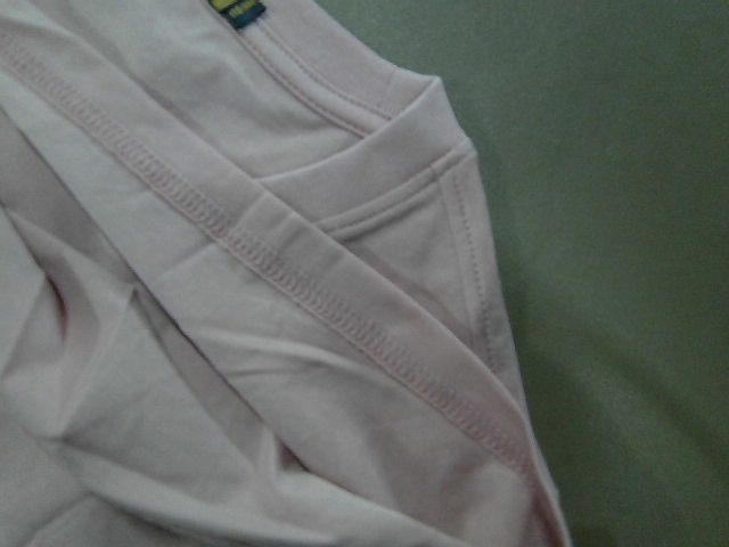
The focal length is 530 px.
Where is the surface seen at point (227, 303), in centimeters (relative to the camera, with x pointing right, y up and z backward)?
(-3.8, -0.9, -14.5)

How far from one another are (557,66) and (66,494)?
0.181 m

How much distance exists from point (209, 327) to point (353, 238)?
0.152ft

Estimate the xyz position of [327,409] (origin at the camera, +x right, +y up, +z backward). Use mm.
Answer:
(-10, -37, -141)

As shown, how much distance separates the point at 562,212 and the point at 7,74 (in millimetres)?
164

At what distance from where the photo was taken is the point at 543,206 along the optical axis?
0.147 meters

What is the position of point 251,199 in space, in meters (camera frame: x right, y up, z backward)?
(-0.032, 0.020, -0.148)

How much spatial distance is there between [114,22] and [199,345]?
99 millimetres

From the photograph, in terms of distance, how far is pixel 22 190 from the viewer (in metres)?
0.151

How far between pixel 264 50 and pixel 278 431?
0.108 metres

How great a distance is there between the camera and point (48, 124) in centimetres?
15.0

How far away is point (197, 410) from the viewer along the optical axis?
0.143m

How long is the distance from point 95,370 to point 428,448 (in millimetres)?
92

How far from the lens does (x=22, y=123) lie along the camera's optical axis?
5.94 inches

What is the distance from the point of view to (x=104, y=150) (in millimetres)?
149

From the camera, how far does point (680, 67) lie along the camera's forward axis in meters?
0.150

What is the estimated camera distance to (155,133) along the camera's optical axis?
150 millimetres

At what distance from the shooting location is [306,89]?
0.151m
